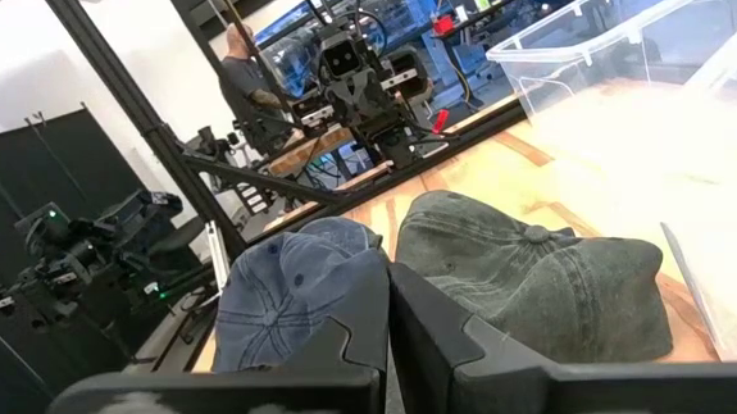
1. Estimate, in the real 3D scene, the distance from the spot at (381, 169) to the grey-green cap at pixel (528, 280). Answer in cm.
~57.6 cm
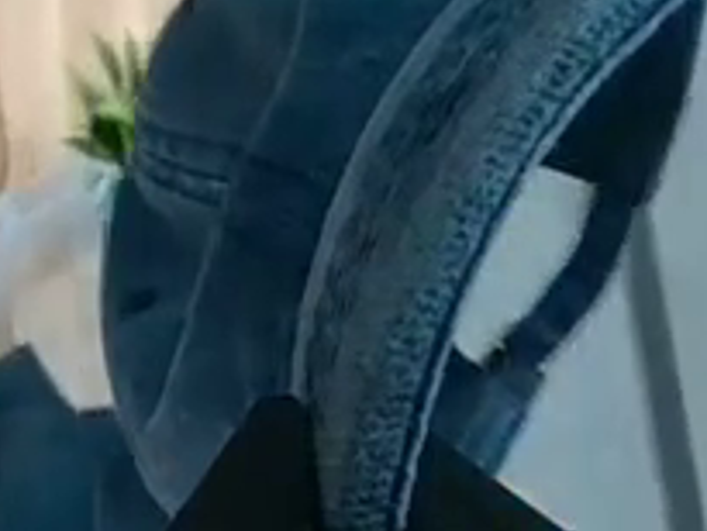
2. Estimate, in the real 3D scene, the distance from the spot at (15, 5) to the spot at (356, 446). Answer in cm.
~51.8 cm
